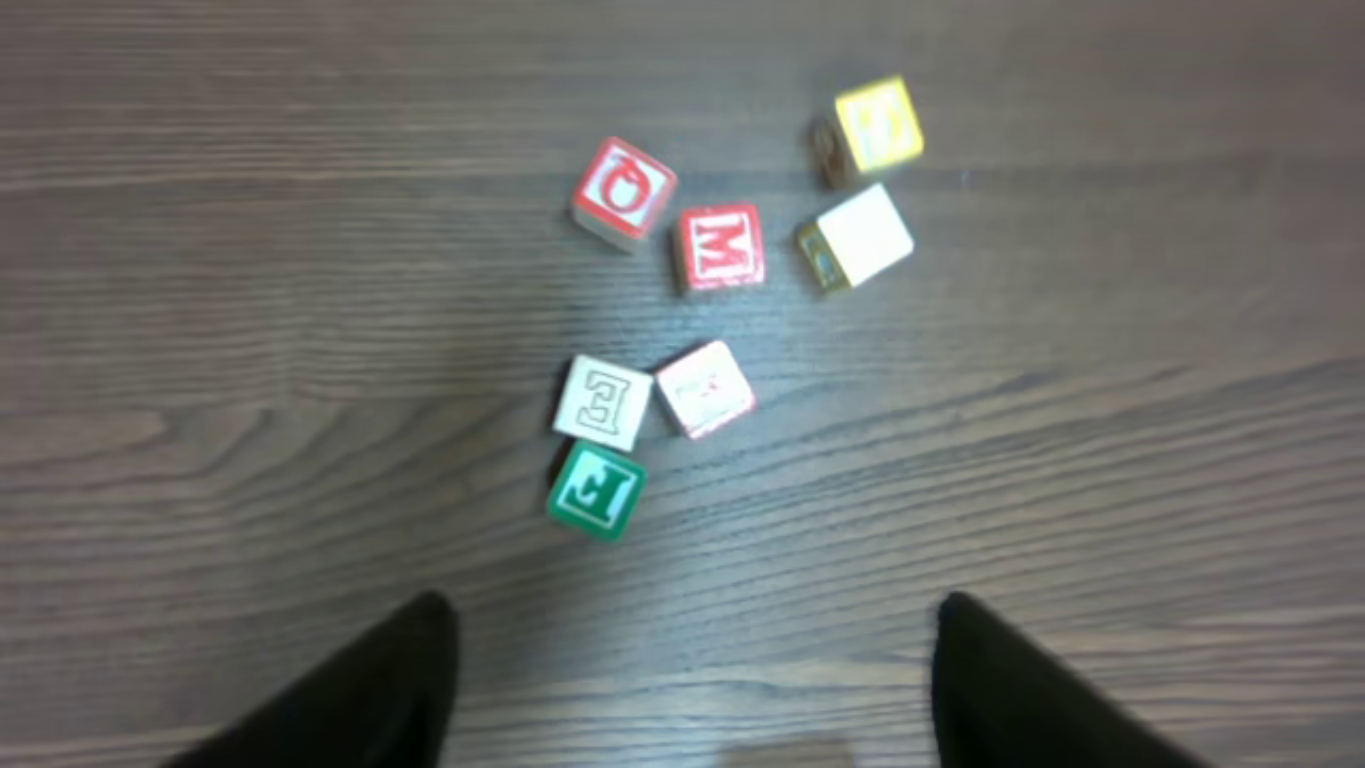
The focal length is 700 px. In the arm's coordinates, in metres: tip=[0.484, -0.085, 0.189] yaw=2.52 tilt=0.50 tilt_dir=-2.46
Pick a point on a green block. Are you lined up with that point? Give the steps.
Green block: at (593, 493)
Where the gripper would land: (618, 486)
Error right in the picture ≈ -0.009 m
Error up in the picture ≈ -0.003 m
Picture right, in the arm's axes = (cos(yaw), sin(yaw)) = (cos(2.52), sin(2.52)) = (-0.813, 0.582)
Picture up, in the arm's axes = (-sin(yaw), cos(yaw)) = (-0.582, -0.813)
Move = error right × picture right + error up × picture up = -0.009 × (-0.813, 0.582) + (-0.003) × (-0.582, -0.813) = (0.009, -0.003) m
New position = tip + move = (0.484, -0.085) + (0.009, -0.003) = (0.493, -0.088) m
Distance to move = √(0.009² + (-0.003)²) = 0.009 m
Lined up (within 0.02 m)? 0.009 < 0.02, so yes
